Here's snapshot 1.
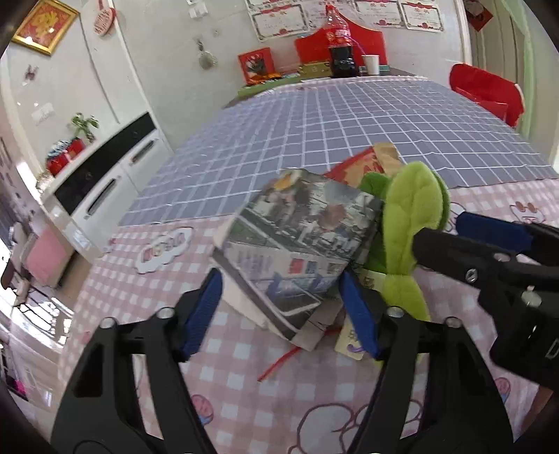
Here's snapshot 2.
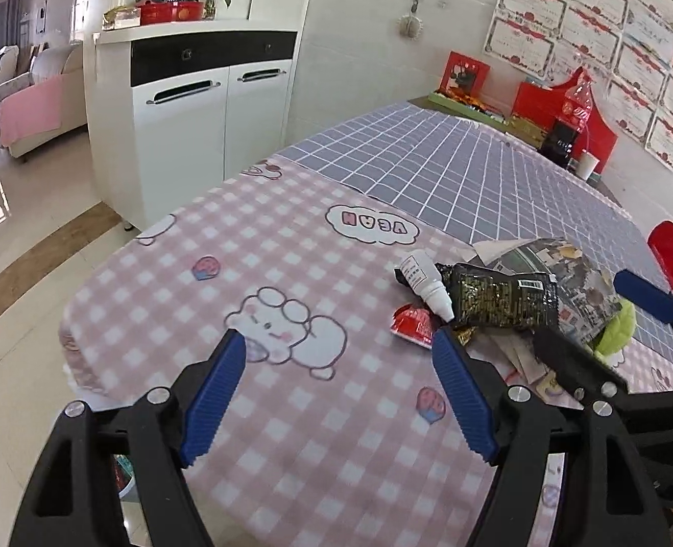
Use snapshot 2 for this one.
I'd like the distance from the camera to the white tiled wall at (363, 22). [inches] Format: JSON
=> {"answer_in": 42}
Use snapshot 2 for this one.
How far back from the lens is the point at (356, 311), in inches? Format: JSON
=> {"answer_in": 9}
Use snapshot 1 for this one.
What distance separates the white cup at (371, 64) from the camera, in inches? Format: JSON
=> {"answer_in": 27}
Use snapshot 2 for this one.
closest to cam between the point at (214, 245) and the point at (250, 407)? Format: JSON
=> {"answer": "point at (250, 407)"}
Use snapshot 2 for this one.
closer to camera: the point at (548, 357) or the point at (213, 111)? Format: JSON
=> {"answer": "point at (548, 357)"}
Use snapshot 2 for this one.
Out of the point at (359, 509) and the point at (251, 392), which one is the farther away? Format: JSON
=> {"answer": "point at (251, 392)"}
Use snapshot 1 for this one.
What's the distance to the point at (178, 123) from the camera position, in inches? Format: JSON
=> {"answer_in": 49}
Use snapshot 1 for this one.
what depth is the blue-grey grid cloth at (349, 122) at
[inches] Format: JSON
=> {"answer_in": 14}
